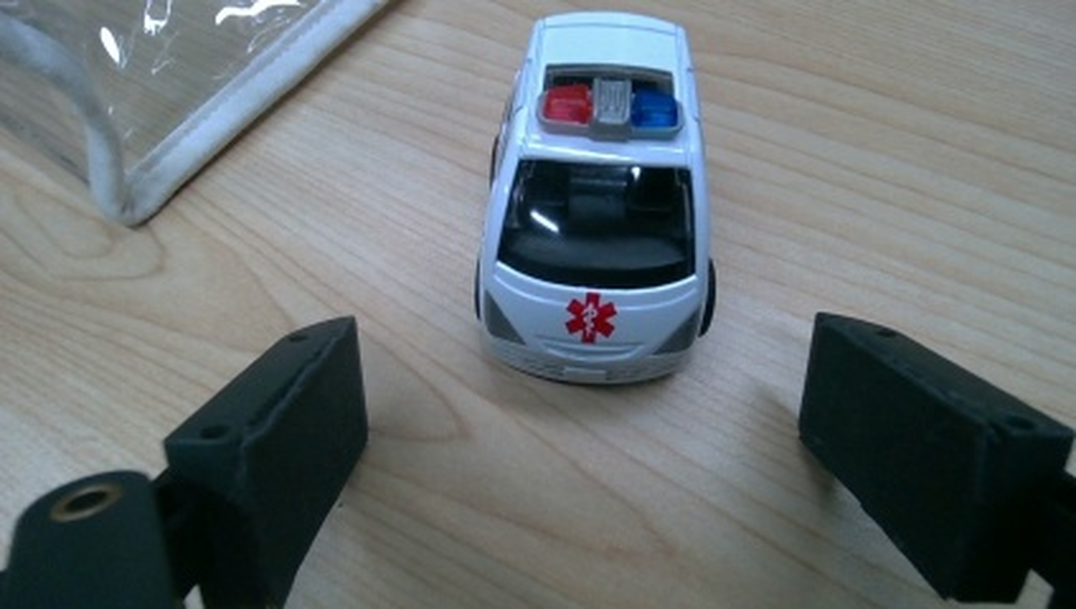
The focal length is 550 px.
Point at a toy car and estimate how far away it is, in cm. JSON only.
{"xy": [595, 267], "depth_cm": 9.0}
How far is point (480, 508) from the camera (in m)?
0.096
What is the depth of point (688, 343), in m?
0.096
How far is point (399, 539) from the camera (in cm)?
9.4
